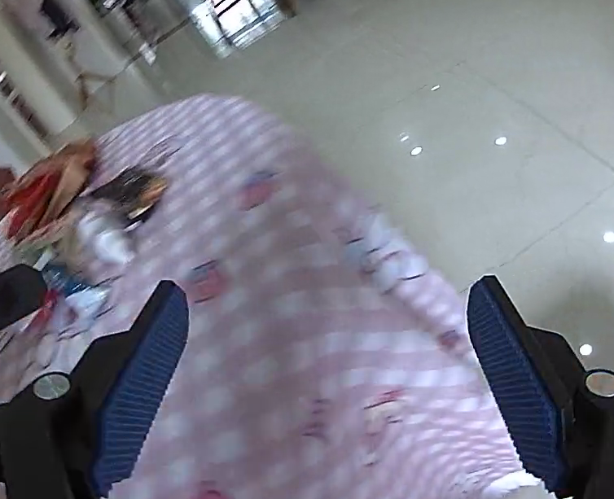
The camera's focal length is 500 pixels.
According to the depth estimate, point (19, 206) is 17.6 inches from the camera.
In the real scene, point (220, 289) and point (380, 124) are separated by 56.8 inches, point to point.
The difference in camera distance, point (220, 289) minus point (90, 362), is 6.7 inches.
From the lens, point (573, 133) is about 44.7 inches away.
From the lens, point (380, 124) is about 63.5 inches away.
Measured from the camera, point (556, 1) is 59.5 inches away.
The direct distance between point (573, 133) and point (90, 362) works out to 51.4 inches.
